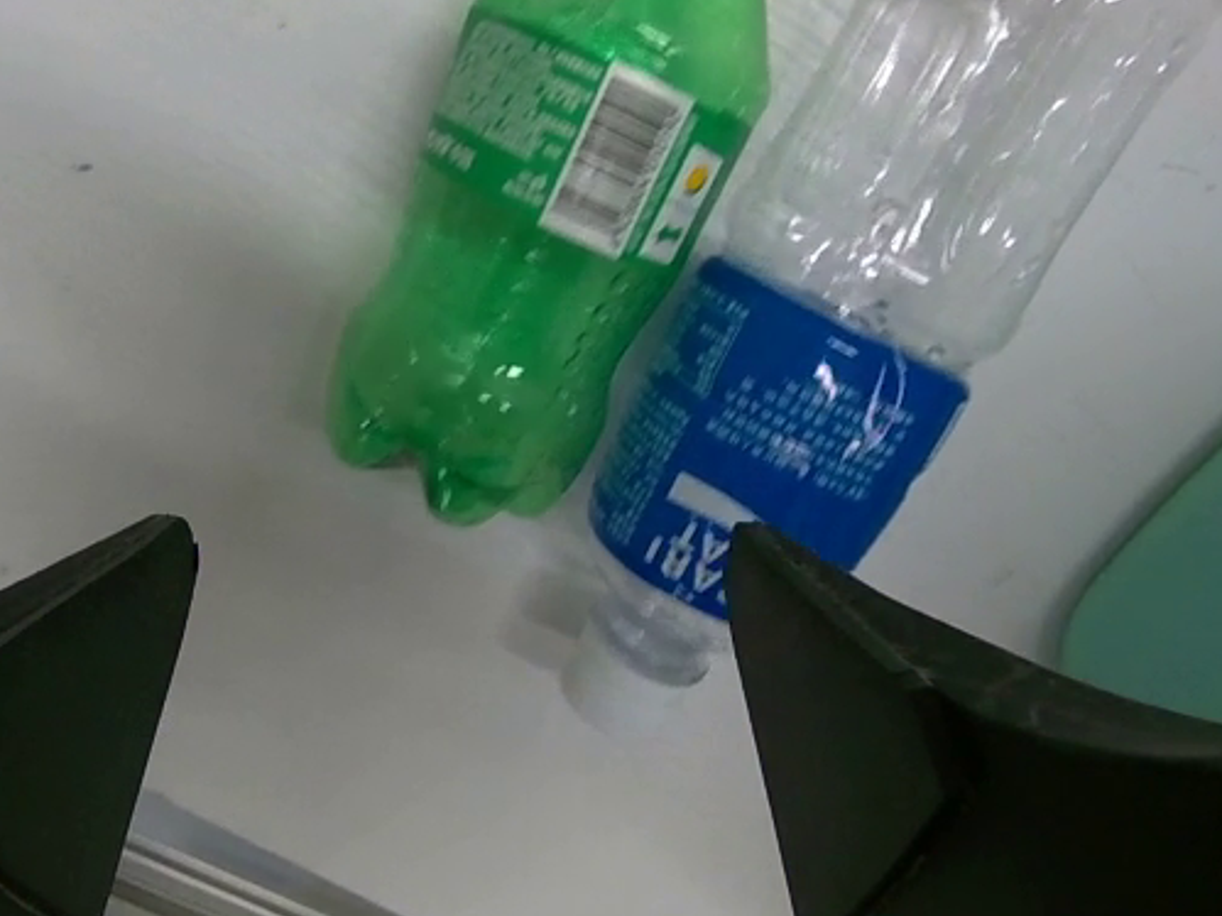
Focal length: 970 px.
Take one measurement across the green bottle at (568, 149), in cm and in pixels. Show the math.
Actual span ≈ 5.5 cm
Opposite edges: (446, 88), (704, 218)
Span in pixels = √((704 - 446)² + (218 - 88)²) = 289 px
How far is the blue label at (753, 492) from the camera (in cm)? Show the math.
Actual span ≈ 6.7 cm
Opposite edges: (696, 608), (838, 323)
Span in pixels = √((838 - 696)² + (608 - 323)²) = 318 px
Distance from the camera = focal length · actual span / span in pixels = 970 · 6.7 / 318 = 20.4 cm
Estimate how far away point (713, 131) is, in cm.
17.3
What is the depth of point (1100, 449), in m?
0.260
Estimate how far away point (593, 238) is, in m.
0.175
